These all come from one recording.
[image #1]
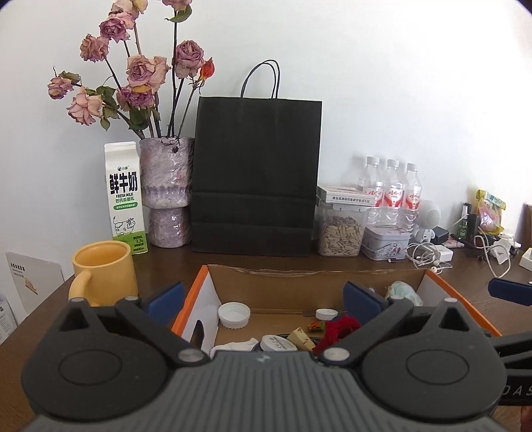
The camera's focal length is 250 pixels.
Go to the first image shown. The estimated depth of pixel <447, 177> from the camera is 0.603 metres.
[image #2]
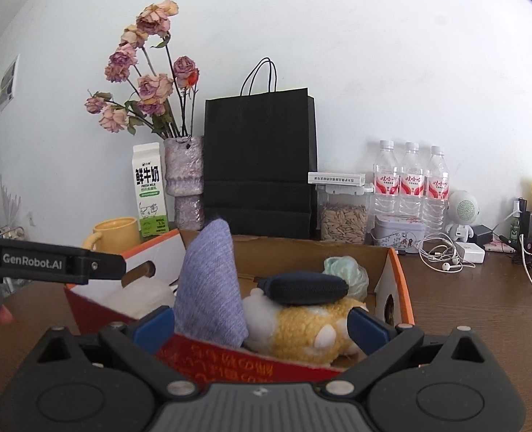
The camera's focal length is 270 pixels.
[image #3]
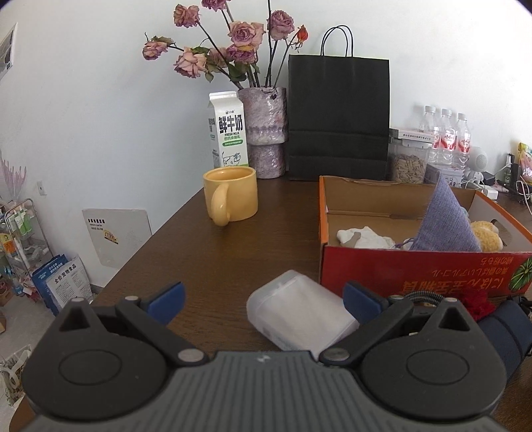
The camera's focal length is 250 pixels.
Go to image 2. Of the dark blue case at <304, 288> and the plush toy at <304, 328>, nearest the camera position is the plush toy.
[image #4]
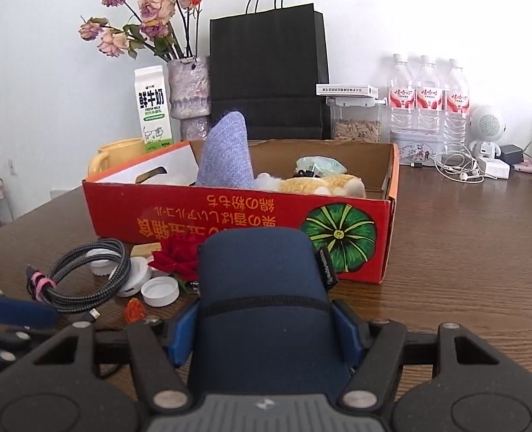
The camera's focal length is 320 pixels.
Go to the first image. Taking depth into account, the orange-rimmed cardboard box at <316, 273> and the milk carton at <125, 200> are 0.377 metres apart.
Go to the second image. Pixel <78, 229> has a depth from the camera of 1.006 metres.
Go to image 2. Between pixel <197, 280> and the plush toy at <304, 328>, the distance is 0.098 metres.
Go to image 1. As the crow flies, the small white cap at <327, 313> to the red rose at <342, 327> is 0.129 metres.
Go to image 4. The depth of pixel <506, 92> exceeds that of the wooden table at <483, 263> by 0.292 metres.
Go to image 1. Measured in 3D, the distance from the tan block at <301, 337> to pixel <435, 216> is 0.552 metres.
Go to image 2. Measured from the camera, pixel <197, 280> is 0.220 metres away.
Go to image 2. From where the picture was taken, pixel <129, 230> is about 0.458 metres away.
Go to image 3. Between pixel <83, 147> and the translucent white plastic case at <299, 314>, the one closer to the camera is the translucent white plastic case at <299, 314>.
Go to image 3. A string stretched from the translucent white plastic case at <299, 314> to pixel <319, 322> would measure 0.018 metres.
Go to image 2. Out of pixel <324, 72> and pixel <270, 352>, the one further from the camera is pixel <324, 72>.
